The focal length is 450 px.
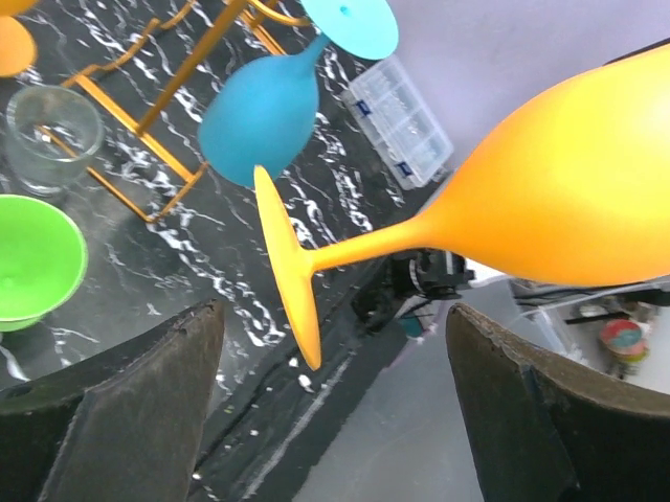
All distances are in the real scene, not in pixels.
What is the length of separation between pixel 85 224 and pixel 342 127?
16.13 inches

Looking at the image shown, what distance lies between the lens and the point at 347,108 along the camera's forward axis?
738 mm

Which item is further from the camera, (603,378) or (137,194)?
(137,194)

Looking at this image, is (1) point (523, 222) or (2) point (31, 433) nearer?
(2) point (31, 433)

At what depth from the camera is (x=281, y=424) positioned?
21.89 inches

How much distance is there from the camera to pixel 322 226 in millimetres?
660

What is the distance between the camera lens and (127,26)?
544mm

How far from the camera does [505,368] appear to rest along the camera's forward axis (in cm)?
9.7

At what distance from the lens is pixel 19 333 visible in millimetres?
418

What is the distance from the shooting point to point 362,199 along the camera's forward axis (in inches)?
28.28

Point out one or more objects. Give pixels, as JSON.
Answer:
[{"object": "gold wine glass rack", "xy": [164, 99]}]

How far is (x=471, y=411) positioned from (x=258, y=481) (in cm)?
47.7

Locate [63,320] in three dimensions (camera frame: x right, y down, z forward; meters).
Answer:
(-0.266, 0.068, 0.441)

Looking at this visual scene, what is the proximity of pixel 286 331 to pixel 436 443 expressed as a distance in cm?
31.8

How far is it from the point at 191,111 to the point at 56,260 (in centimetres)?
29.9

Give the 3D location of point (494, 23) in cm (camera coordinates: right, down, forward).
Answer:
(24.2, -34.5, 68.1)

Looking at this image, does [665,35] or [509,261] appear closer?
[509,261]

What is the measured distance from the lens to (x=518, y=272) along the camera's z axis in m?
0.158
